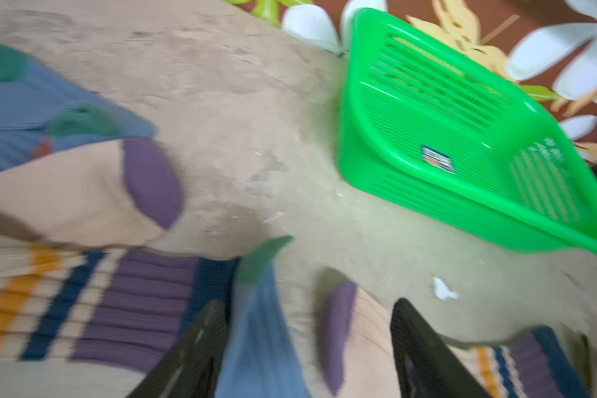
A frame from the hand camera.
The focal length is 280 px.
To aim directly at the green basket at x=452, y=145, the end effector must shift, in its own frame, down.
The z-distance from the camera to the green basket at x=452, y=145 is 45 cm.
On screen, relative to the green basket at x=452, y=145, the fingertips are lower.
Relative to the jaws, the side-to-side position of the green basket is 23 cm right.
